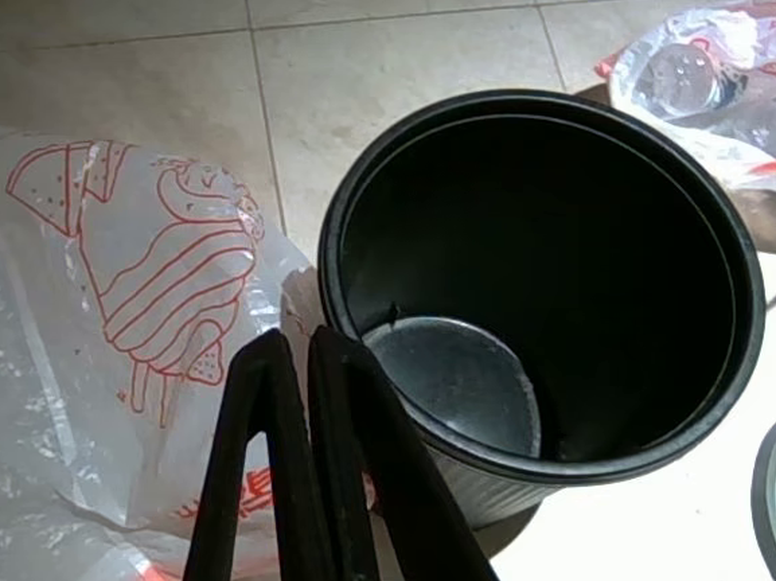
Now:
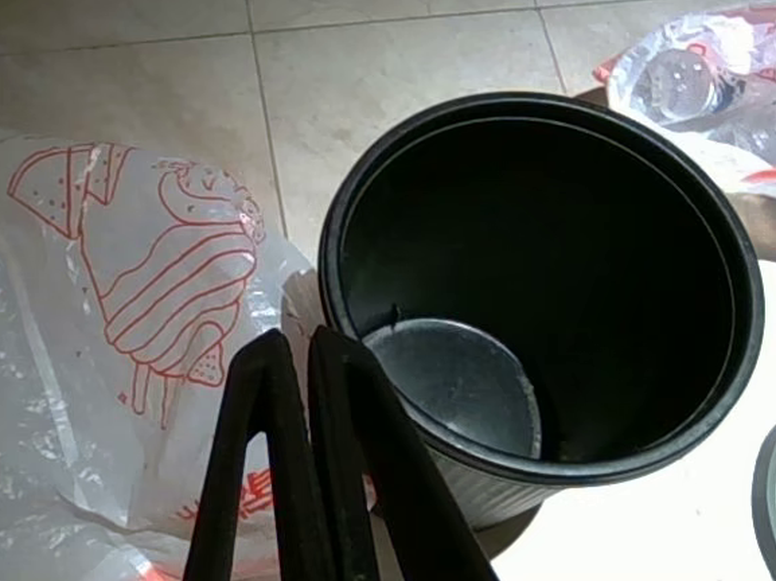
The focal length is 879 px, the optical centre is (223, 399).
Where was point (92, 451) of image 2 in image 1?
[90, 449]
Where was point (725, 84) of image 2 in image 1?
[727, 79]
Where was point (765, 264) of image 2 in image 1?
[767, 259]
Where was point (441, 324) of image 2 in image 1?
[441, 322]
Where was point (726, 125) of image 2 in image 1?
[727, 122]
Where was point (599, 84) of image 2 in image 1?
[600, 80]
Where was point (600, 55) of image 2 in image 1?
[600, 52]
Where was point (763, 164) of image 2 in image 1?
[767, 157]
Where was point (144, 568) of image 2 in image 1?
[143, 566]
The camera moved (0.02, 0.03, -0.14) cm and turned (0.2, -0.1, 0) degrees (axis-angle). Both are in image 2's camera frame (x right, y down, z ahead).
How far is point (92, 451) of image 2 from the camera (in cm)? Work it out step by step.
Match in image 1: (90, 449)
Lens distortion: small
Corrected for the turn = (90, 449) rotated by (-0.2, 0.1, 0) degrees = (92, 452)
Parallax in y = 452 − 451 = 1 px, too small to triangulate
Depth ≈ 63.7 cm
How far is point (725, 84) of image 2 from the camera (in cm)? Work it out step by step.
Match in image 1: (727, 79)
Lens distortion: small
Corrected for the turn = (727, 79) rotated by (-0.2, 0.1, 0) degrees = (728, 82)
Parallax in x = 728 − 725 = 3 px, too small to triangulate
Depth ≈ 78.1 cm
